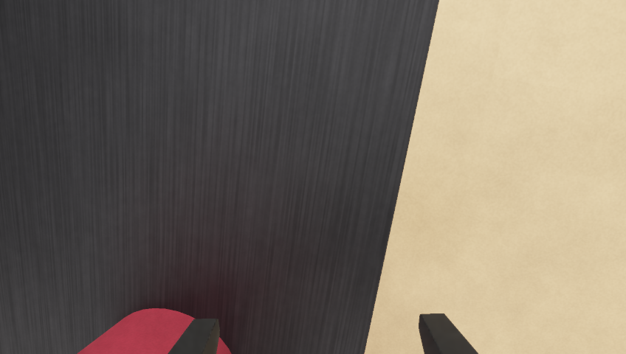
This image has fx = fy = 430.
Q1. distance camera the spot at (460, 229)
A: 75 mm
B: 39 mm
C: 21 mm
D: 143 mm
A1. D: 143 mm

Q2. Figure out whether the spot at (249, 205) or the spot at (367, 42) is nearer the camera.
A: the spot at (249, 205)
B: the spot at (367, 42)
A2. B: the spot at (367, 42)

Q3. Pick the farther one: the spot at (124, 274) or the spot at (506, 284).
A: the spot at (124, 274)
B: the spot at (506, 284)
A3. A: the spot at (124, 274)

Q4. If I drew a straight line from the spot at (249, 205) to the spot at (460, 229), how long would it be?
A: 72 mm
B: 134 mm
C: 39 mm
A4. A: 72 mm

